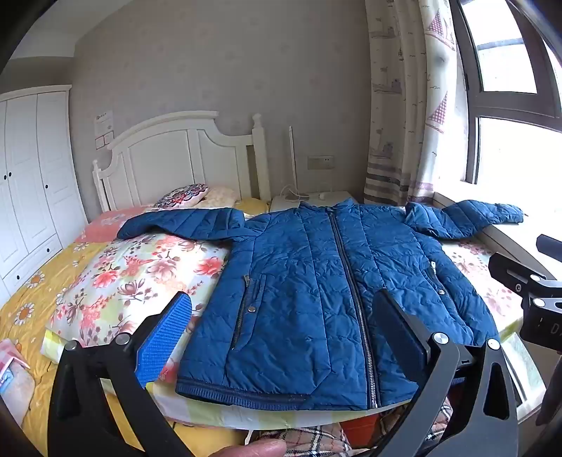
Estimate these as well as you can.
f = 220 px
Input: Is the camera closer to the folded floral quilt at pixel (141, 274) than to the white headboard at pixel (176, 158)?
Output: Yes
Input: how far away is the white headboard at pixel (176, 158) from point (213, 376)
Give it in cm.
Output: 148.3 cm
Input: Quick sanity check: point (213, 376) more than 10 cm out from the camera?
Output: Yes
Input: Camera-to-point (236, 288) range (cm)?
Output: 40.7 cm
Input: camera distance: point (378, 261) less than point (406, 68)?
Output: Yes
